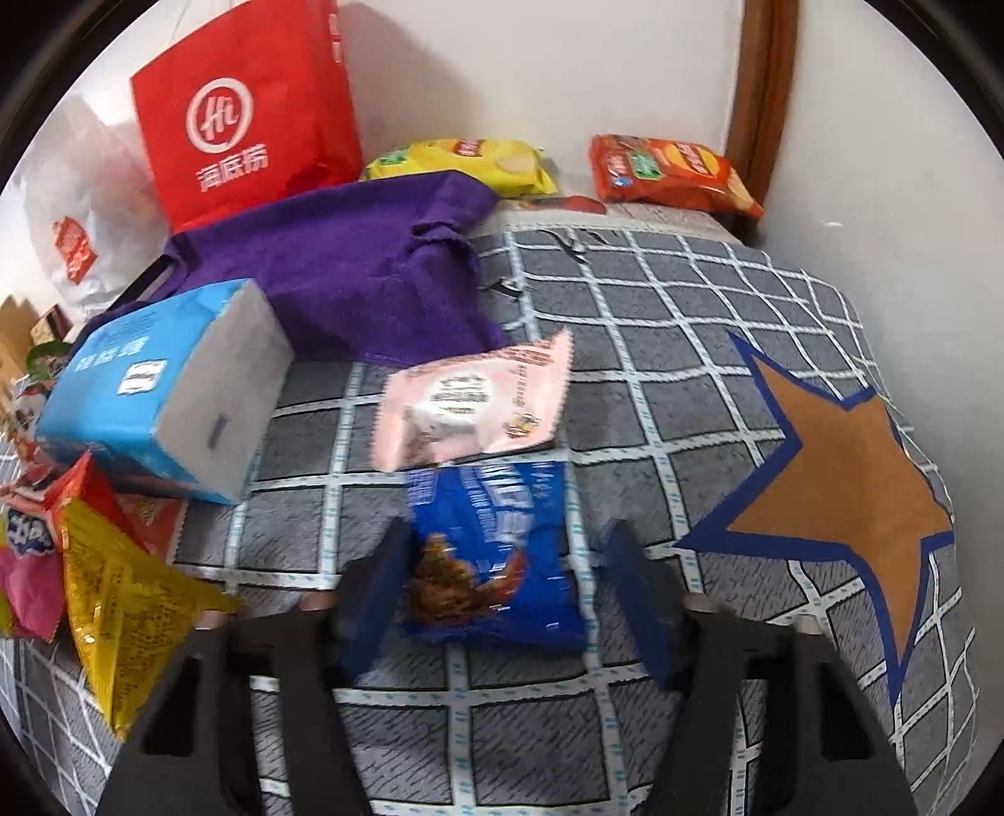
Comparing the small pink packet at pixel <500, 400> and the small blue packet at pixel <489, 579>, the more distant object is the small pink packet.
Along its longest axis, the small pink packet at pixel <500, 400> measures 7.2 centimetres.
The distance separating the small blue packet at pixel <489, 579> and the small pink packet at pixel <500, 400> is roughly 5.7 centimetres.
